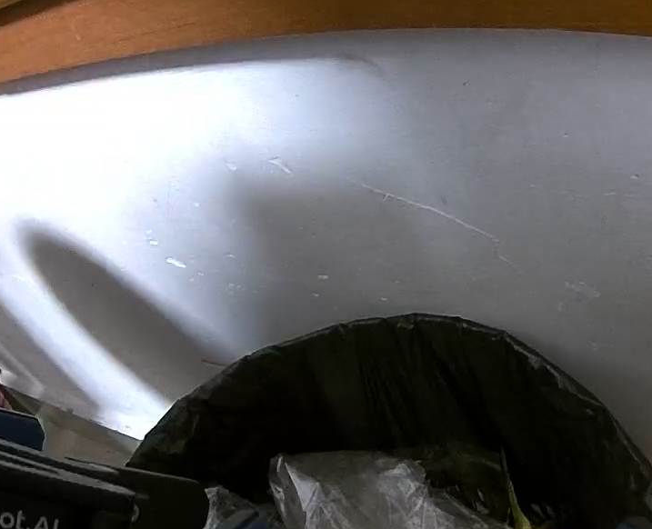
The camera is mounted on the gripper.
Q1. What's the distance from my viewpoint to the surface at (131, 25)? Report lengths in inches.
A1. 9.8

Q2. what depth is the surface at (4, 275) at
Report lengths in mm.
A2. 618

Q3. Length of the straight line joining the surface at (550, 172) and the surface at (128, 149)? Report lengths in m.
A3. 0.226

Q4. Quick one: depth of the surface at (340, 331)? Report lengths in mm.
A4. 372

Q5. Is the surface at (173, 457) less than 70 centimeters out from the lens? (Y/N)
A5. Y.

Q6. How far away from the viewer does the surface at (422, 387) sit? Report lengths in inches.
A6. 14.5

